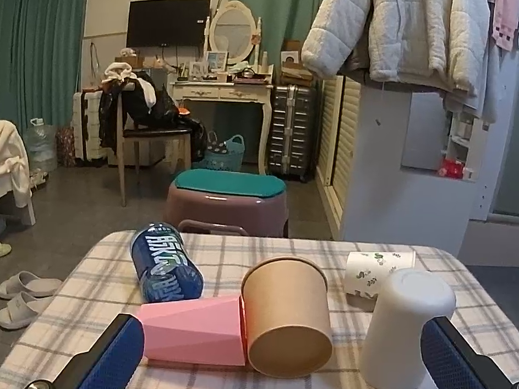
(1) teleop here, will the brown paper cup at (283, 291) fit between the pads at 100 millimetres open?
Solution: yes
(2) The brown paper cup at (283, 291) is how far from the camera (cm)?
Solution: 29.5 centimetres
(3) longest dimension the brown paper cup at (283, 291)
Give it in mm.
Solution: 116 millimetres
